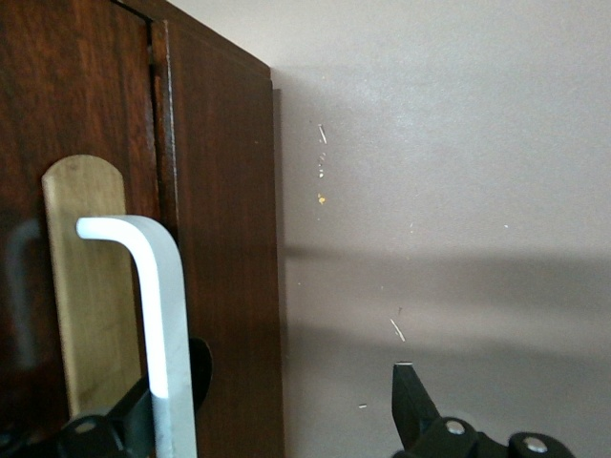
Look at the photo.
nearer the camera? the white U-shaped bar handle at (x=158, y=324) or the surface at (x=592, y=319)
the white U-shaped bar handle at (x=158, y=324)
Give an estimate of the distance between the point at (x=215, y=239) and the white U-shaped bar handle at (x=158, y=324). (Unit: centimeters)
7.9 cm
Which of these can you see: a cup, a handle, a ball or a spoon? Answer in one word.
Handle
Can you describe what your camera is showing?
A white curved handle on a light wooden plate is fixed to a dark wooden cabinet, with a marked grey wall to the right and black gripper fingers at the bottom.
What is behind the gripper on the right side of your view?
A scuffed, plain light-grey wall
